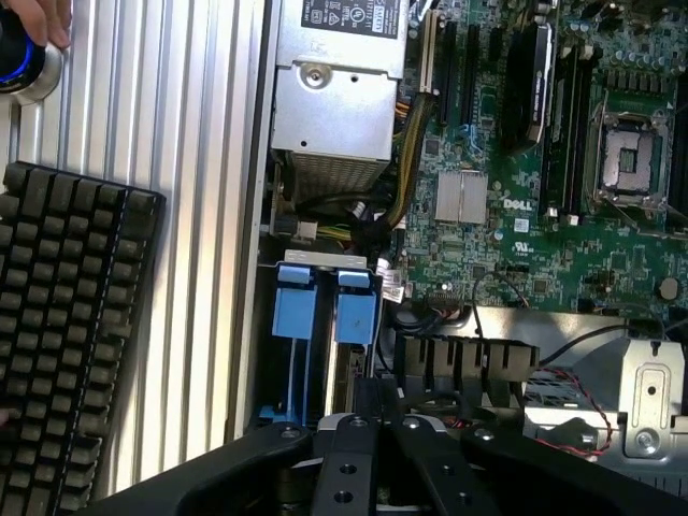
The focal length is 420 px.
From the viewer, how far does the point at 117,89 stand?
0.376 metres

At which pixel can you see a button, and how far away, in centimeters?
(22, 53), 34.4 centimeters

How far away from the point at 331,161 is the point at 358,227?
7.8cm

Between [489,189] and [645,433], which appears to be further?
[489,189]

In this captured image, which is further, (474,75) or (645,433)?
(474,75)

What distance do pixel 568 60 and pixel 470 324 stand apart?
0.810ft

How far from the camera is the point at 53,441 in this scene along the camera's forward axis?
0.343m

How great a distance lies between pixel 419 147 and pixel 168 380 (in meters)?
0.299

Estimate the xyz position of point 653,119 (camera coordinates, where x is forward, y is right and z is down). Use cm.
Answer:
(38.3, 28.3, -13.1)

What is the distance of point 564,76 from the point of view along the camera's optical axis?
368mm

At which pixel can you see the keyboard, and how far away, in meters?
[65, 323], 0.340 meters

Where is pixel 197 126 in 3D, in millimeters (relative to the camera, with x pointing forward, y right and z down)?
(381, -132, -124)

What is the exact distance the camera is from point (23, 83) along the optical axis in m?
0.351

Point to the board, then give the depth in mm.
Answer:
(515,215), 380 mm

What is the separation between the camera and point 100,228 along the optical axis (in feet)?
1.130

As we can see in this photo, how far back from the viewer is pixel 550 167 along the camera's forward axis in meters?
0.370

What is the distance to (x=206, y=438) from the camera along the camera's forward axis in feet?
1.287

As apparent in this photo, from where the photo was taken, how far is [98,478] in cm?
36.4

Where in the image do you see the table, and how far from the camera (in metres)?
(204, 160), 0.383 metres

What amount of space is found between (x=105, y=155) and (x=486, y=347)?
14.18 inches

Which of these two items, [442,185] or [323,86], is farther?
[442,185]
